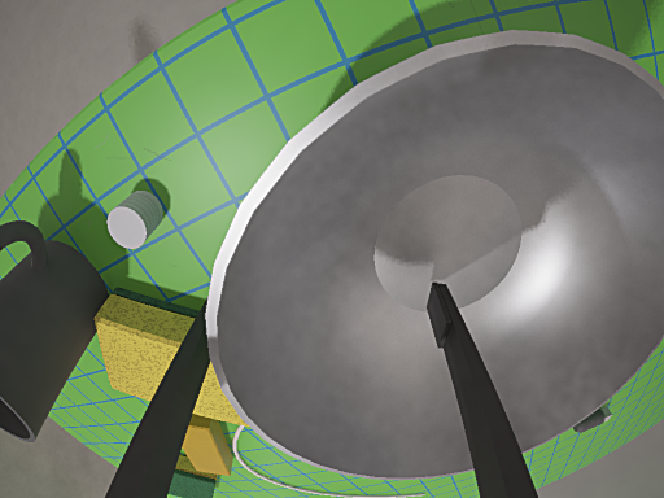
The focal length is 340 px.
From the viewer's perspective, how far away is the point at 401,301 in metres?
0.17

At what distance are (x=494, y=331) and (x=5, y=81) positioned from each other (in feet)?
5.37

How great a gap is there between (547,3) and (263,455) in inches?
15.02

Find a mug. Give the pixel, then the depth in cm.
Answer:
(42,326), 11.9 cm

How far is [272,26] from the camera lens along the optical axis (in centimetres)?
11.2

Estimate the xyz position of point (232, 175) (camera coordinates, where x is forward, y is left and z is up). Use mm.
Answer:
(143, 43, 32)

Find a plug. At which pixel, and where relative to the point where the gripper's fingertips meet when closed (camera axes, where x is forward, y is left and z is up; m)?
(593,420), offset (0.109, -0.284, -0.168)

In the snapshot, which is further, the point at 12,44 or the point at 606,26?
the point at 12,44

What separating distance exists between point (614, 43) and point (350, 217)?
164mm

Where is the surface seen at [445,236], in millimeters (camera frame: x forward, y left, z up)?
(156, -54, 6)

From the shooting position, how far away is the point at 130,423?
25.5 cm

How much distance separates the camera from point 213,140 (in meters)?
0.14

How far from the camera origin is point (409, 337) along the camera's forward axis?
0.18 meters

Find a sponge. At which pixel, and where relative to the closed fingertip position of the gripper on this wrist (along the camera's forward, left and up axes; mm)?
(149, 349), offset (4, 96, -33)

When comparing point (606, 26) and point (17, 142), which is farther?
point (17, 142)

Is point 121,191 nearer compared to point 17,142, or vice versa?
point 121,191

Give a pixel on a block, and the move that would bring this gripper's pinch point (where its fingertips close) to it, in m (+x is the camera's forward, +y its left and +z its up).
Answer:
[208,446], offset (0.075, 0.099, -0.138)

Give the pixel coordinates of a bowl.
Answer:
(468, 213)

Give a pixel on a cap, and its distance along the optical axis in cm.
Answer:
(135, 219), 13.1 cm

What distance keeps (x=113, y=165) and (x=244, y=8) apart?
3.67 inches

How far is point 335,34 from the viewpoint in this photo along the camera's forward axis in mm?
114

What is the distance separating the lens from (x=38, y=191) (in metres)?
0.14

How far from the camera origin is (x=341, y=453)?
142 mm
